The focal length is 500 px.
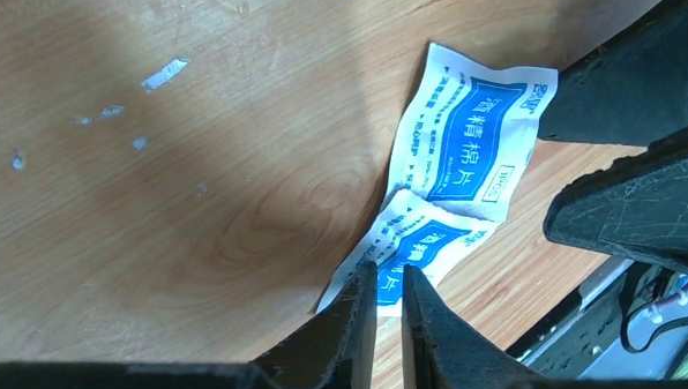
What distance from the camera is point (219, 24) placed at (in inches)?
3.55

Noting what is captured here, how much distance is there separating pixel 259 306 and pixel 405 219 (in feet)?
0.153

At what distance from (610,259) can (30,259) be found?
0.308m

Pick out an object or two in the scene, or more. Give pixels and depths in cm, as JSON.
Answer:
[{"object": "blue-and-white sachet strip", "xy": [463, 141], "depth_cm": 13.7}]

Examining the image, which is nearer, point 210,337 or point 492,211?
point 210,337

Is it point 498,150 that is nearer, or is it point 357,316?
point 357,316

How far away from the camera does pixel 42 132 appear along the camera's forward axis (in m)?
0.084

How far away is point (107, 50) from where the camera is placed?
0.083 meters

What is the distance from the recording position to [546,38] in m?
0.143

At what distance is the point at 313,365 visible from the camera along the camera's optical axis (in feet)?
0.247

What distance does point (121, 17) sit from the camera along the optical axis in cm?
8.1

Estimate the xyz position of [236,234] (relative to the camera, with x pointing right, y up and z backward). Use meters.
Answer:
(-0.024, -0.009, -0.116)

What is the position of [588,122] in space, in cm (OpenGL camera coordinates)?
(7.6, 2.2, -14.9)

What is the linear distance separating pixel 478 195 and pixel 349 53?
0.211 ft

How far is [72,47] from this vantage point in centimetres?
8.0

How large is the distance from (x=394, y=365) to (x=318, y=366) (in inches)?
4.96

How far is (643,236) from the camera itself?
109mm

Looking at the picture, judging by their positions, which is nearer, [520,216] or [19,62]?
[19,62]
